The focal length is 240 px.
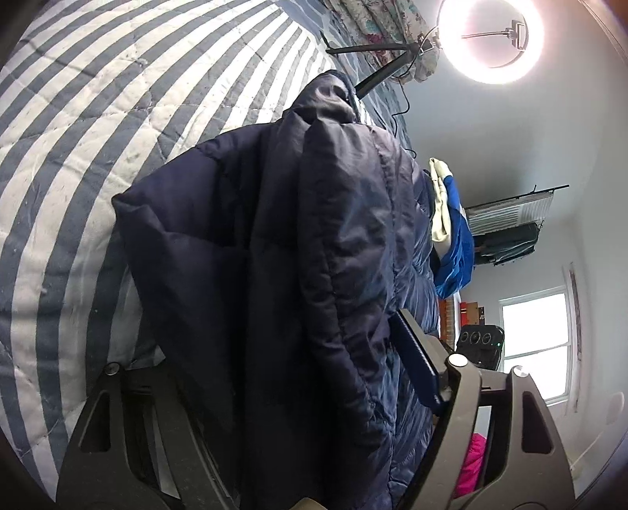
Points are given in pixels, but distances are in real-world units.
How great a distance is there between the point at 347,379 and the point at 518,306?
3.973 metres

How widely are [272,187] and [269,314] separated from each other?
50 mm

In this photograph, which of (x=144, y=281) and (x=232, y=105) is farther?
(x=232, y=105)

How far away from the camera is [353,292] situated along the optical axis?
87 millimetres

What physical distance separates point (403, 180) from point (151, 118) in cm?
14.6

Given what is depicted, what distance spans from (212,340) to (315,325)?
42 millimetres

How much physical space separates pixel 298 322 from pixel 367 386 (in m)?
0.037

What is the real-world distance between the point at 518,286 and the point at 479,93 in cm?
290.7

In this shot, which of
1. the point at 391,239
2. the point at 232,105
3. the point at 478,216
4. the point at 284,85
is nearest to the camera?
the point at 391,239

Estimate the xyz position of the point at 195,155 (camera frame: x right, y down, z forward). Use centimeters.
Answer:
(-6.0, -4.8, 10.5)

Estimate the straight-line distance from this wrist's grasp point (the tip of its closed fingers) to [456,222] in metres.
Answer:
0.488

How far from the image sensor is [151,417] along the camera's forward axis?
62mm

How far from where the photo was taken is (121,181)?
0.082 metres

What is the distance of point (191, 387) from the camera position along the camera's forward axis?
3.07 inches

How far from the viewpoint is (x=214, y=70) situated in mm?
134

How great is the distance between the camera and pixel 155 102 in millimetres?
96

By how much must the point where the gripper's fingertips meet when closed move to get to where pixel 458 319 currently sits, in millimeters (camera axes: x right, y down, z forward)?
(1311, 599, 1726)

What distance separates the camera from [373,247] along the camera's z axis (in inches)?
3.74

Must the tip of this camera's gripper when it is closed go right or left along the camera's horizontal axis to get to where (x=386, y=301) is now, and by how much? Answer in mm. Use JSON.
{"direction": "right", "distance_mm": 31}

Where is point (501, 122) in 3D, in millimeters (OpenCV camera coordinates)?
(1335, -904, 1160)

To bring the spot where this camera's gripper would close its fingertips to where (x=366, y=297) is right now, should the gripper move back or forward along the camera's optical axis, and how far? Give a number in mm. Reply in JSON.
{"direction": "back", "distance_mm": 41}

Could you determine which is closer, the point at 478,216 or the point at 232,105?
the point at 232,105

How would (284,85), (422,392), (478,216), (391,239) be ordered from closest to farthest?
(422,392) → (391,239) → (284,85) → (478,216)

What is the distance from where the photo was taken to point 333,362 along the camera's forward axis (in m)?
0.079

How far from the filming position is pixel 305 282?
0.283 feet

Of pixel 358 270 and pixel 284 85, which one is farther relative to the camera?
pixel 284 85

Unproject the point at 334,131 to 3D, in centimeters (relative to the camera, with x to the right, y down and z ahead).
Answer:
(0.9, -5.1, 9.6)
